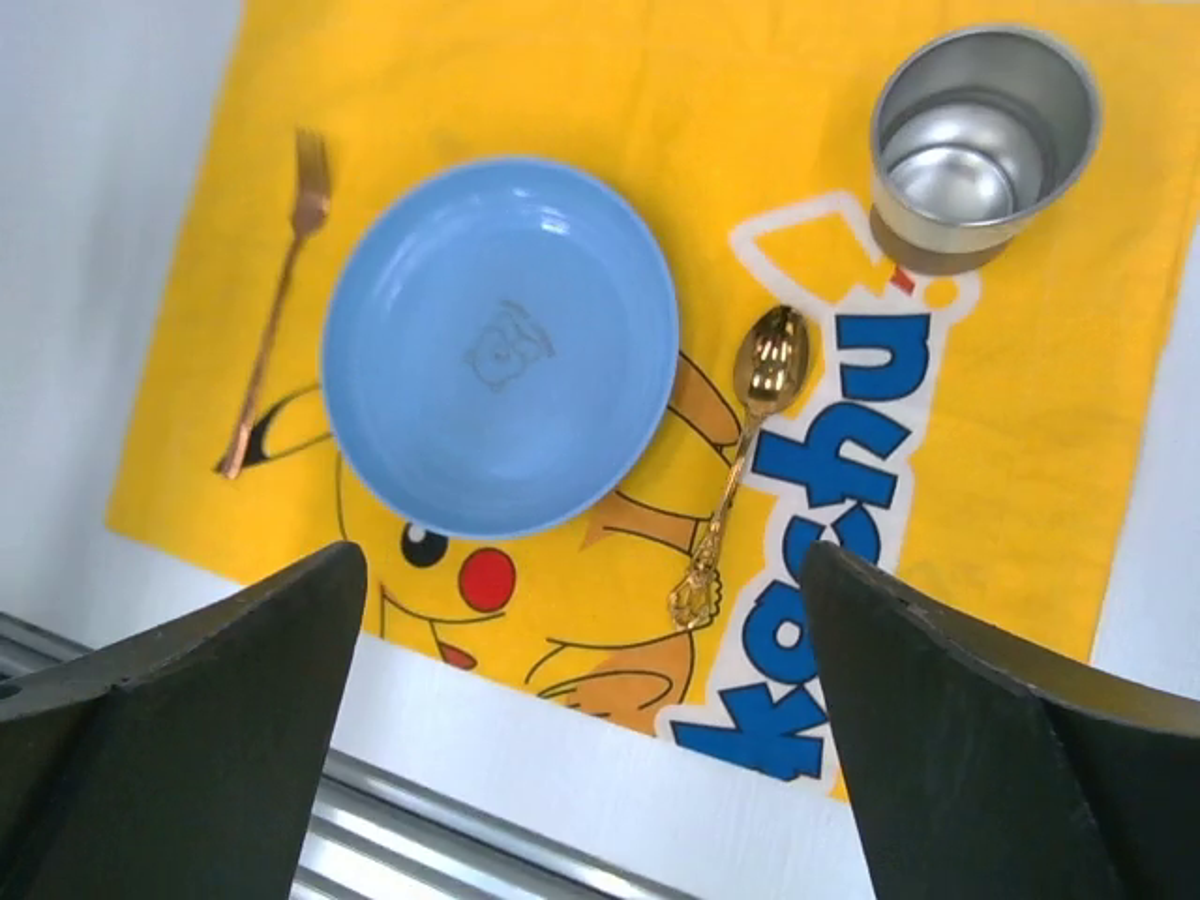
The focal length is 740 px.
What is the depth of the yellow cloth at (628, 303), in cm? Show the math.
Real size ~ 54.0 cm
Edges: (196, 195), (1138, 431)
Size in the image = sqrt((1138 - 196)**2 + (431 - 195)**2) = 971 px
Distance from the camera = focal length * real size / size in the image = 740 * 54.0 / 971 = 41.2 cm
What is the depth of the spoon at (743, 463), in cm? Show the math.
Real size ~ 16.0 cm
Edges: (698, 626), (787, 308)
Size in the image = sqrt((787 - 698)**2 + (626 - 308)**2) = 330 px
Distance from the camera = focal length * real size / size in the image = 740 * 16.0 / 330 = 35.9 cm
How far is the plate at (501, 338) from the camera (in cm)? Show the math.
Real size ~ 19.8 cm
Edges: (499, 160), (499, 537)
Size in the image = 537 - 160 = 377 px
Distance from the camera = focal length * real size / size in the image = 740 * 19.8 / 377 = 38.9 cm
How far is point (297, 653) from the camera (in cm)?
11.5
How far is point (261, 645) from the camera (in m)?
0.10
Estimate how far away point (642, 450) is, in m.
0.36
